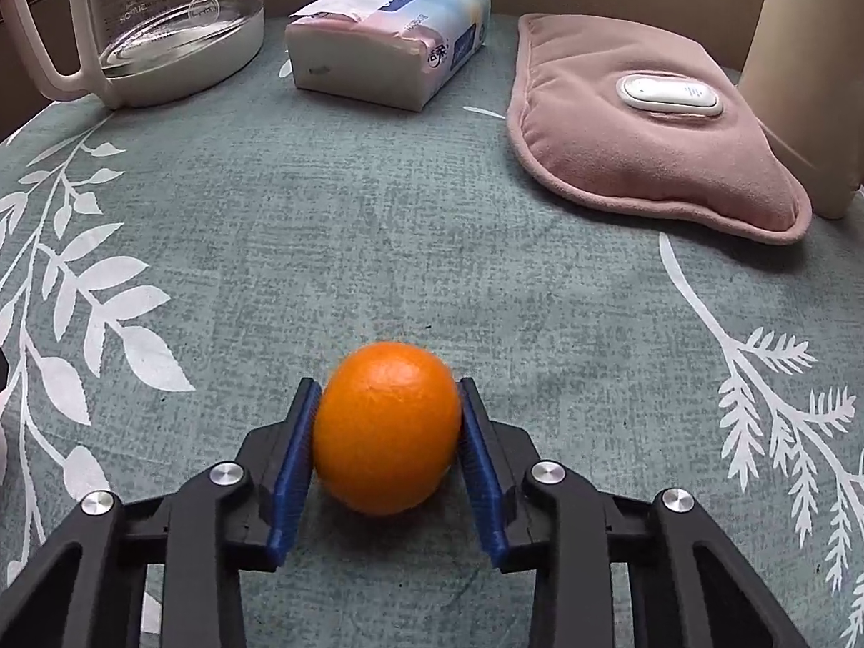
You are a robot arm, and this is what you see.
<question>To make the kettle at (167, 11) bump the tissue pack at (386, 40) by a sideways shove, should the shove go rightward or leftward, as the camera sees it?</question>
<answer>Rightward</answer>
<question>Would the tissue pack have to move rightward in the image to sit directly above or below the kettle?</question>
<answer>No</answer>
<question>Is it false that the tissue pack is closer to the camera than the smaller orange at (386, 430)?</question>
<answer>Yes</answer>
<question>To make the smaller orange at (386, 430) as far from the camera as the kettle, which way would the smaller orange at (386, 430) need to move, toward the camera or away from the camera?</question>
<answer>Away from the camera</answer>
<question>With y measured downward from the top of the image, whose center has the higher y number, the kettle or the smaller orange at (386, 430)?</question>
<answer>The smaller orange</answer>
